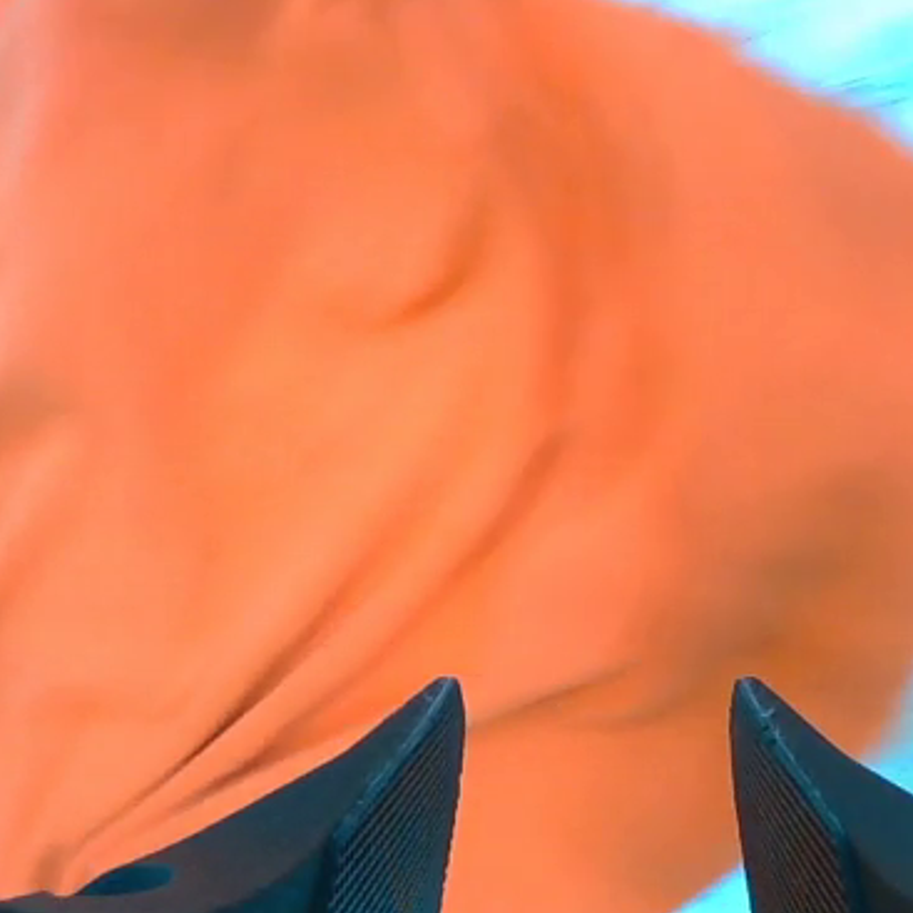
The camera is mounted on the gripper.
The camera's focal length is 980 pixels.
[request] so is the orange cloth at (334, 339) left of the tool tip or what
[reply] Yes.
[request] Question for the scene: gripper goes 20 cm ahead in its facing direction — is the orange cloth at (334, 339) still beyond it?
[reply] No.
